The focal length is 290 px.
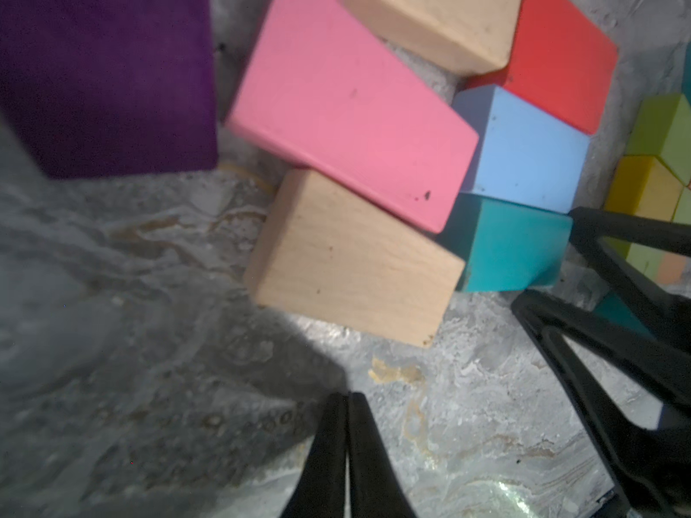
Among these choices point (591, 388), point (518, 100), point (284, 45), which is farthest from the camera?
point (591, 388)

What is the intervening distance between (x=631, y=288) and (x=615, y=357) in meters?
0.064

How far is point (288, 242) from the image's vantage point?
6.1 centimetres

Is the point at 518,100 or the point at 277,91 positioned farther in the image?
the point at 518,100

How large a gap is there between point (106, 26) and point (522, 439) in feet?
0.785

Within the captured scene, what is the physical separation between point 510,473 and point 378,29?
0.230m

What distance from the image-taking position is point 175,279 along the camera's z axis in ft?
0.219

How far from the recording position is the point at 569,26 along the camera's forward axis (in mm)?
87

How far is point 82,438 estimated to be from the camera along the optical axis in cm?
6.7

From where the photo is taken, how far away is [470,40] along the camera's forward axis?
0.071 m

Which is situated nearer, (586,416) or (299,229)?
(299,229)

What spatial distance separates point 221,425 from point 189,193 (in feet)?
0.194

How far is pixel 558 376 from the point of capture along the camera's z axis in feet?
0.401

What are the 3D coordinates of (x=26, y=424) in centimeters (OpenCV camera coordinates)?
(-6.5, 3.1, 6.1)

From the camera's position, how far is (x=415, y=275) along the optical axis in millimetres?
83

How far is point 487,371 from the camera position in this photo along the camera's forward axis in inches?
5.57

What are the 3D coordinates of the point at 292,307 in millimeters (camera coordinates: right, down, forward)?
(-12, 10, 66)

